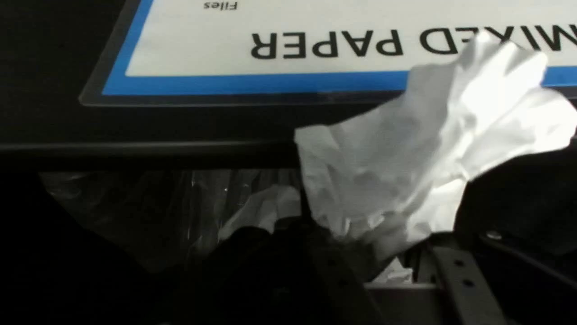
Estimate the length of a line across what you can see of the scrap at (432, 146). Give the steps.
Actual span: about 8.2 cm
Edges: (311, 216), (541, 85)
Apparent span = sqrt((541 - 311)^2 + (216 - 85)^2) = 265 px
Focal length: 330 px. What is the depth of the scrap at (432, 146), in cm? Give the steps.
Distance = focal length * actual span / apparent span = 330 * 8.2 / 265 = 10.2 cm
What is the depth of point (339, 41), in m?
0.160
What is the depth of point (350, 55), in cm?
15.5
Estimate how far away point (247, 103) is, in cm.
14.3
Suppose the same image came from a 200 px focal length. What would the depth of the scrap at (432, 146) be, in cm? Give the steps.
Distance = focal length * actual span / apparent span = 200 * 8.2 / 265 = 6.2 cm
